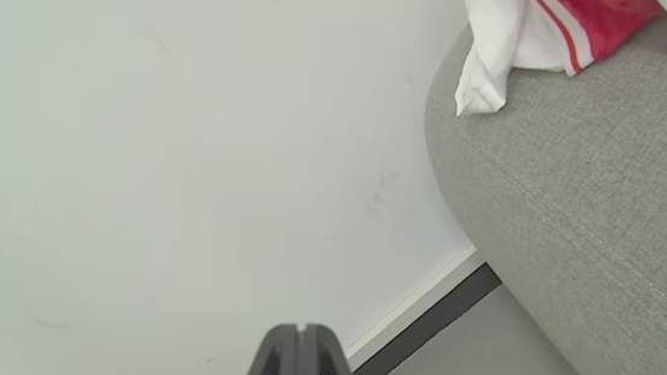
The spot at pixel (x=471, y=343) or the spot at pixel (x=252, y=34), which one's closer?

the spot at pixel (x=252, y=34)

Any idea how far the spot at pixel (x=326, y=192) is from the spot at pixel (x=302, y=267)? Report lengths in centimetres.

9.6 cm

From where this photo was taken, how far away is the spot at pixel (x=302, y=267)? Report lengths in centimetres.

67.7 cm

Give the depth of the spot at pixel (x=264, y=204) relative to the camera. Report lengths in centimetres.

63.9 cm

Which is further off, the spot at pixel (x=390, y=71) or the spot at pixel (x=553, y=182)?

the spot at pixel (x=390, y=71)

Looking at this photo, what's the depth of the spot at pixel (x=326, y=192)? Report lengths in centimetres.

64.9 cm

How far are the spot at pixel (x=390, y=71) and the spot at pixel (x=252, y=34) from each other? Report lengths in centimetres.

14.0 cm

